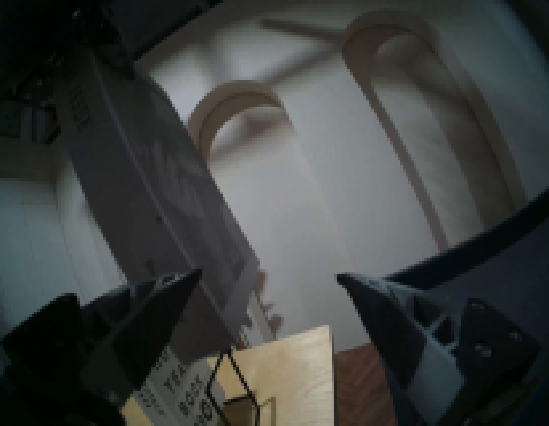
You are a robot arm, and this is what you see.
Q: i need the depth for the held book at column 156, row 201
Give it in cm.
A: 12
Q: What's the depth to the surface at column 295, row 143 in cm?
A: 159
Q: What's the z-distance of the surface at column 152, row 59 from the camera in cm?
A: 168
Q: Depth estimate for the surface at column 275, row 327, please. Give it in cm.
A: 165
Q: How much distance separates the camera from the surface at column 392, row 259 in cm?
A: 129
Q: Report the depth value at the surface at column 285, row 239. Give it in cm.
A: 162
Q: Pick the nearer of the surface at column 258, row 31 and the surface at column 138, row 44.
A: surface at column 258, row 31
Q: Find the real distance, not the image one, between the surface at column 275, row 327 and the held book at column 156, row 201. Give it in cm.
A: 178
